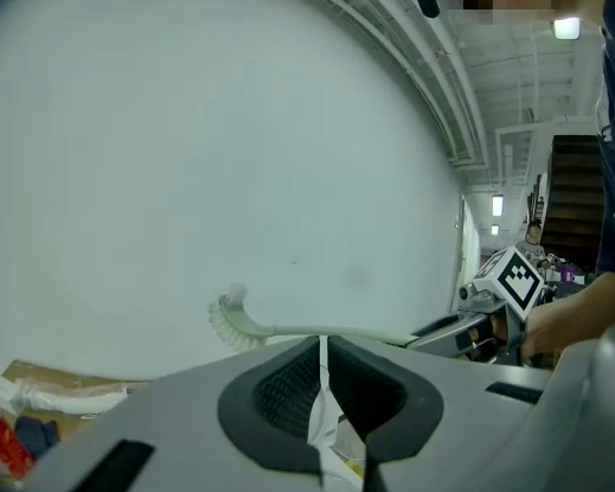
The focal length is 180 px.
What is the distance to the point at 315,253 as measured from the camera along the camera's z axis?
685 mm

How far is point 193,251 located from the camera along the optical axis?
44.6 centimetres

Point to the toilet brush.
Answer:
(284, 331)

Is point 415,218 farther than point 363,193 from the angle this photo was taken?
Yes

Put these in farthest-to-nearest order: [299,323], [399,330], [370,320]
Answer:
[399,330], [370,320], [299,323]

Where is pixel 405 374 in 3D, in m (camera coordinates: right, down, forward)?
(0.039, 0.052, 0.057)

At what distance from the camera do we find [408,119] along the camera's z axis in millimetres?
1147

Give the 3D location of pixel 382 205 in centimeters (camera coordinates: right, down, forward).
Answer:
(41.3, -22.7, 93.5)

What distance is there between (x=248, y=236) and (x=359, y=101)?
0.93 meters

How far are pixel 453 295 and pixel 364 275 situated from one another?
99.34 inches

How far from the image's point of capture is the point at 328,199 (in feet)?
2.33

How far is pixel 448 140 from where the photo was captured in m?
1.59

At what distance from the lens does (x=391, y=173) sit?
0.99 metres

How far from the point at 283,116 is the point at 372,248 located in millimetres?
724

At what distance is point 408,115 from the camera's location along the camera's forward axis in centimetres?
114.6

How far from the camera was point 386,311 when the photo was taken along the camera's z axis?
1.03m

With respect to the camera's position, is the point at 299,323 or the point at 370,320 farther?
the point at 370,320

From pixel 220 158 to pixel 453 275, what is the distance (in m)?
3.06
